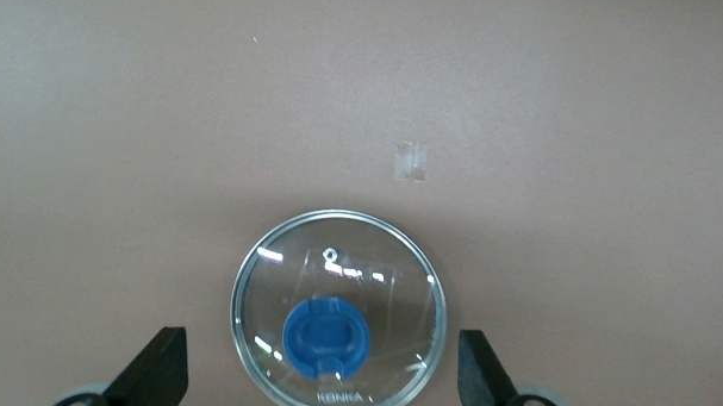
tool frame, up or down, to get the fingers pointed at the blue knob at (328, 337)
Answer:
Down.
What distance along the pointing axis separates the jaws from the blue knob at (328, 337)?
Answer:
~15.1 centimetres.
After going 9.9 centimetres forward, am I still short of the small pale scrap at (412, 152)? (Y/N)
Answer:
Y.
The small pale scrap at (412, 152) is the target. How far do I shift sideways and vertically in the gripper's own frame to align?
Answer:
5.6 centimetres to the right, 5.3 centimetres up.
